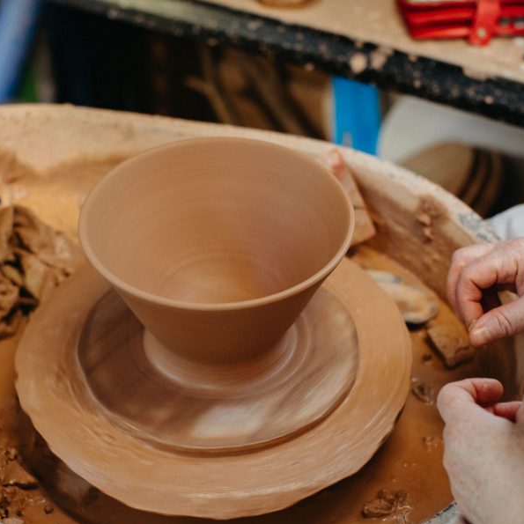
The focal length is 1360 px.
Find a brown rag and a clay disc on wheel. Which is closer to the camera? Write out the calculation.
Brown rag: pixel (8, 269), depth ≈ 116.7 cm
Clay disc on wheel: pixel (196, 471), depth ≈ 98.3 cm
Comparison: 98.3 < 116.7
Closer to the camera: clay disc on wheel
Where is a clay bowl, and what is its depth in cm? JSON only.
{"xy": [217, 246], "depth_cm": 113.6}
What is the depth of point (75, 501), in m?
1.028
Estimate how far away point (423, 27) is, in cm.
143.5
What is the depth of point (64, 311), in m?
1.102
